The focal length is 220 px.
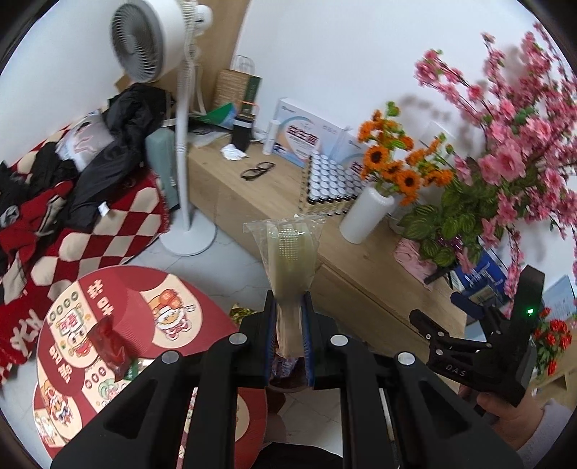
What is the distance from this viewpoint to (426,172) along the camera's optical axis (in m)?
0.47

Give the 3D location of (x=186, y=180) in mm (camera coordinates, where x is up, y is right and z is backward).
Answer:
(240, -406, -811)

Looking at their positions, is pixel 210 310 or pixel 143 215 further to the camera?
pixel 143 215

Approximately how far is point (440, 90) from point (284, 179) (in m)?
0.64

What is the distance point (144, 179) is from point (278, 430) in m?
1.12

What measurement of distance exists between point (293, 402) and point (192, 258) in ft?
2.59

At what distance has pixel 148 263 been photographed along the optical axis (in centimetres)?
89.4

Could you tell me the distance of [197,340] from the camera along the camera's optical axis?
0.41 metres

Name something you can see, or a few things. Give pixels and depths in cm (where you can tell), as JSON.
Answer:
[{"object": "clear plastic wrapper", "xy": [286, 259]}, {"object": "red round table", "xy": [119, 288], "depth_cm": 40.3}, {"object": "red wrapper", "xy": [105, 343]}, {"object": "sofa", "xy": [124, 223], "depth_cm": 70.5}, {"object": "white standing fan", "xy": [180, 145], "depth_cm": 66.6}]

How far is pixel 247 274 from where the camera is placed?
1027 millimetres

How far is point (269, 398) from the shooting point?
0.71 m

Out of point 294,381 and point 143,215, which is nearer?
point 294,381

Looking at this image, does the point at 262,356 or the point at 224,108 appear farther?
the point at 224,108

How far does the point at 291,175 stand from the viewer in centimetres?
82.6

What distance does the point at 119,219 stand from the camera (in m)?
0.67

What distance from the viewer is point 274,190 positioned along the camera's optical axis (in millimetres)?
745

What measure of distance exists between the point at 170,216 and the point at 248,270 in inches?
19.55

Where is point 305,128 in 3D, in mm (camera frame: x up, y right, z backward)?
(408, 68, -745)
